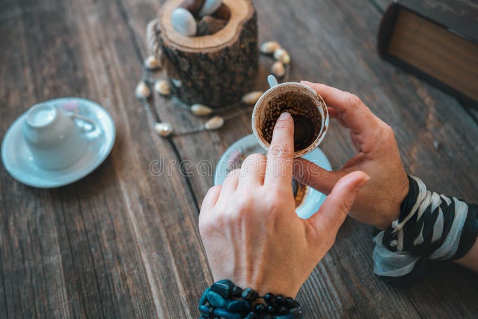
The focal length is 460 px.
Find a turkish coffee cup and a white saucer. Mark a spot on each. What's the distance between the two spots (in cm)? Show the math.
Turkish coffee cup: at (299, 110), depth: about 40.9 cm
White saucer: at (254, 147), depth: about 47.2 cm
Gap across the image: about 4.8 cm
Depth gap = 47.2 - 40.9 = 6.3 cm
Straight-line distance = sqrt(gap across the image^2 + depth gap^2) = sqrt(4.8^2 + 6.3^2) = 7.9 cm
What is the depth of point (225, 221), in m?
0.35
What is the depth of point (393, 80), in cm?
54.1
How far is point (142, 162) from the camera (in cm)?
51.2
